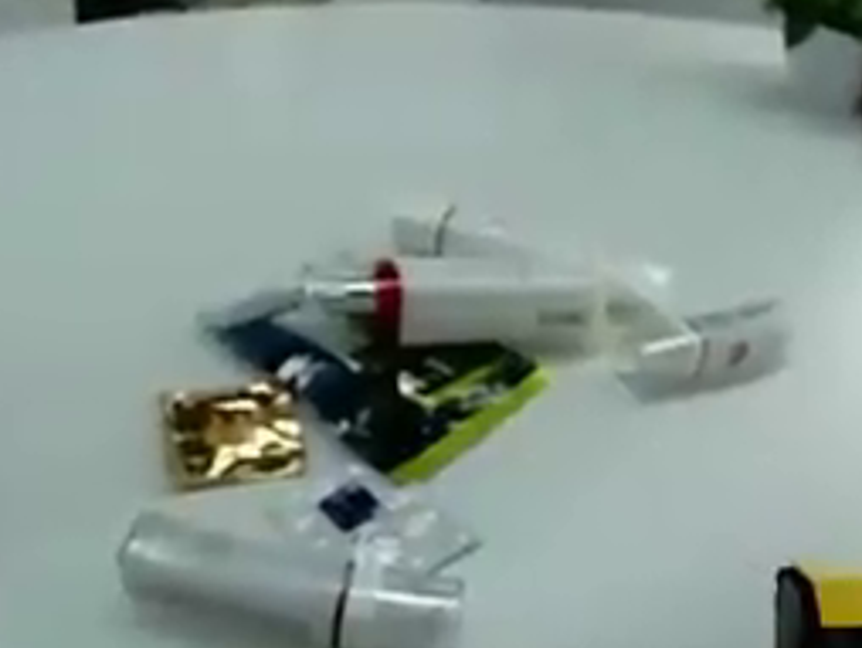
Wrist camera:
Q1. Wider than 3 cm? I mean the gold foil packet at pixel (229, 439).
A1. yes

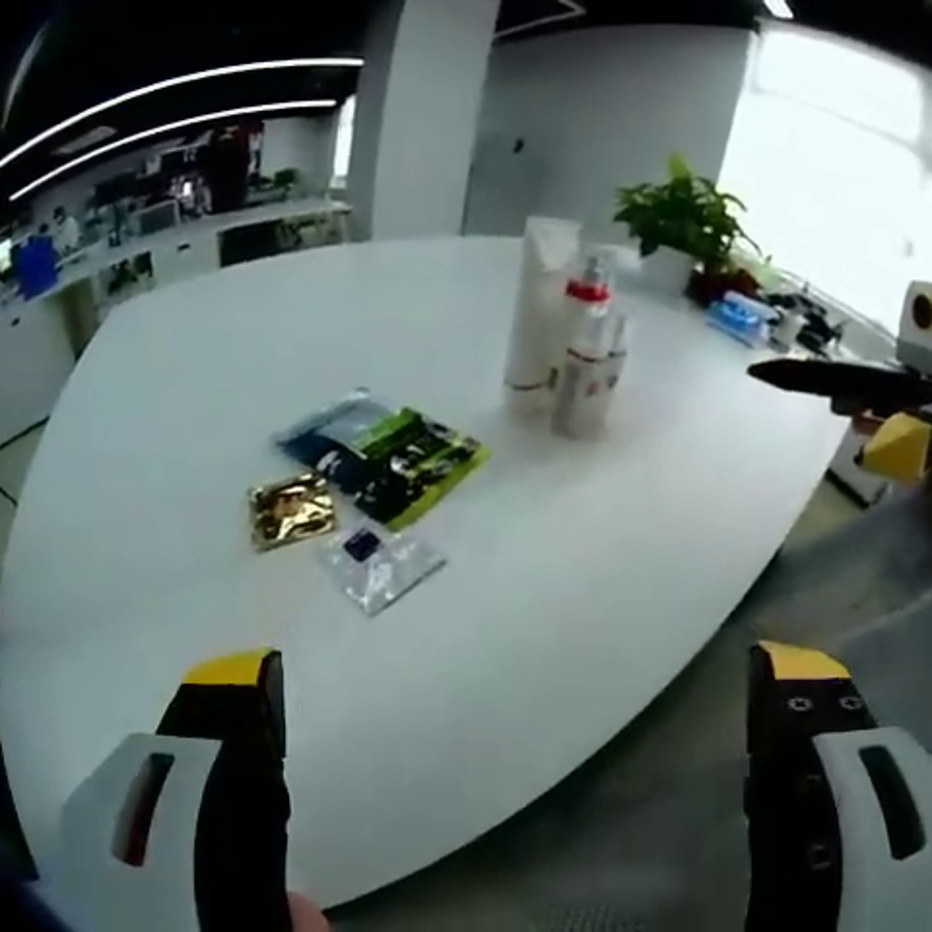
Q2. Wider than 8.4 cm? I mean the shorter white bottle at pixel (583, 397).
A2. no

